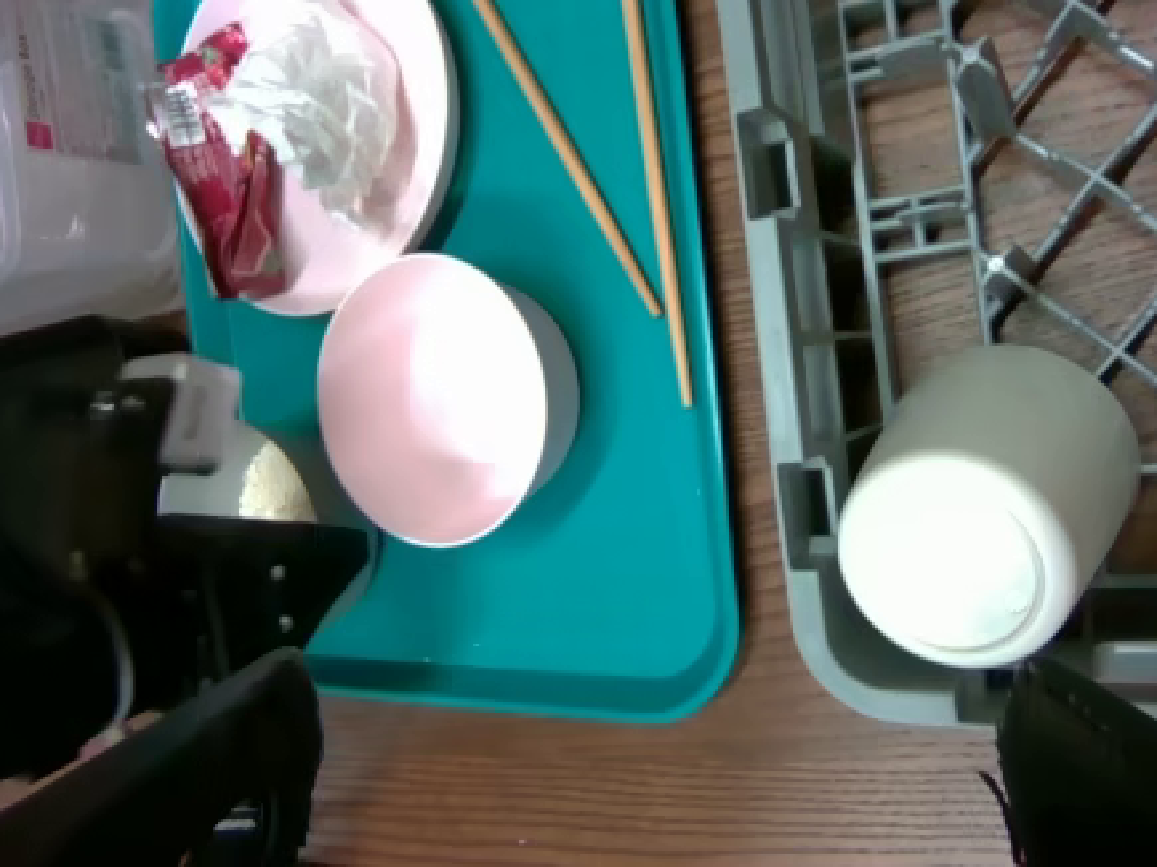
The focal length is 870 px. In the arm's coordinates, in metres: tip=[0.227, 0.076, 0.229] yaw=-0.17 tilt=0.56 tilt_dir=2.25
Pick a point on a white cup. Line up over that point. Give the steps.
White cup: at (993, 493)
Spot straight below the gripper: (879, 497)
Error right in the picture ~ 0.026 m
Error up in the picture ~ 0.003 m
Picture right, in the arm's axes = (cos(yaw), sin(yaw)) = (cos(-0.17), sin(-0.17)) = (0.986, -0.169)
Picture up, in the arm's axes = (-sin(yaw), cos(yaw)) = (0.169, 0.986)
Move = error right * picture right + error up * picture up = 0.026 * (0.986, -0.169) + 0.003 * (0.169, 0.986) = (0.026, -0.001) m
New position = tip + move = (0.227, 0.076) + (0.026, -0.001) = (0.253, 0.075) m
Length of the move = sqrt(0.026**2 + (-0.001)**2) = 0.026 m
Lined up before moving (within 0.02 m)? 0.026 >= 0.02, so no
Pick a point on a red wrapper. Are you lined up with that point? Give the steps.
Red wrapper: at (230, 176)
Spot straight below the gripper: (879, 497)
Error right in the picture ~ -0.339 m
Error up in the picture ~ 0.114 m
Picture right, in the arm's axes = (cos(yaw), sin(yaw)) = (cos(-0.17), sin(-0.17)) = (0.986, -0.169)
Picture up, in the arm's axes = (-sin(yaw), cos(yaw)) = (0.169, 0.986)
Move = error right * picture right + error up * picture up = -0.339 * (0.986, -0.169) + 0.114 * (0.169, 0.986) = (-0.315, 0.170) m
New position = tip + move = (0.227, 0.076) + (-0.315, 0.170) = (-0.088, 0.246) m
Length of the move = sqrt((-0.315)**2 + 0.170**2) = 0.358 m
Lined up (within 0.02 m)? 0.358 >= 0.02, so no
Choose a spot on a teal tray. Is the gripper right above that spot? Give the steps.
Teal tray: at (567, 618)
Spot straight below the gripper: (879, 497)
Error right in the picture ~ -0.157 m
Error up in the picture ~ -0.089 m
Picture right, in the arm's axes = (cos(yaw), sin(yaw)) = (cos(-0.17), sin(-0.17)) = (0.986, -0.169)
Picture up, in the arm's axes = (-sin(yaw), cos(yaw)) = (0.169, 0.986)
Move = error right * picture right + error up * picture up = -0.157 * (0.986, -0.169) + (-0.089) * (0.169, 0.986) = (-0.170, -0.061) m
New position = tip + move = (0.227, 0.076) + (-0.170, -0.061) = (0.057, 0.015) m
Length of the move = sqrt((-0.170)**2 + (-0.061)**2) = 0.181 m
Lined up (within 0.02 m)? 0.181 >= 0.02, so no
